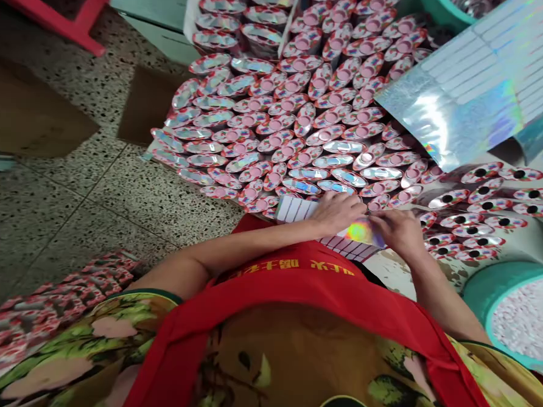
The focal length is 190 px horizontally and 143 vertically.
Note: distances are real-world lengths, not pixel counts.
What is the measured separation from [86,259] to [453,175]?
2.129 metres

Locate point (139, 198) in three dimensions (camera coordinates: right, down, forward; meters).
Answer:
(-0.808, -0.038, 1.293)

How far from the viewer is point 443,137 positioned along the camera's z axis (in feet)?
1.044

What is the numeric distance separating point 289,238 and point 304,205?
0.118 m

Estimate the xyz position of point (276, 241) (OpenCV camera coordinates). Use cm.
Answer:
(1.1, 8.2, 31.0)

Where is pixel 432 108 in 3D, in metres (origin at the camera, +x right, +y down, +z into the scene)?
(0.288, -0.224, 0.304)

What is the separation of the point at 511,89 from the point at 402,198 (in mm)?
287

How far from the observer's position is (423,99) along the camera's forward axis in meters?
0.305

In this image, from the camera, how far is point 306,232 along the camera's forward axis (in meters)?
0.317

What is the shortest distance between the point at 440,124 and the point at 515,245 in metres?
0.484

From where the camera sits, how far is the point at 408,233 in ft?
1.011

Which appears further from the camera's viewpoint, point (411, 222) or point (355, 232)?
point (355, 232)

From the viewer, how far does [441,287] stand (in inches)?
10.70

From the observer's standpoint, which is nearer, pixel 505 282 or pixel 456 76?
pixel 456 76

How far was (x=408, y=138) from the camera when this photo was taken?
0.355m

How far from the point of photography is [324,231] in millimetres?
322

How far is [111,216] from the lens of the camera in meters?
1.374

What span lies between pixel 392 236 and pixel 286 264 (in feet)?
0.661

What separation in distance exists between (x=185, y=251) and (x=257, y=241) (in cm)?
10.3

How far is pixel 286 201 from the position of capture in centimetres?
40.6
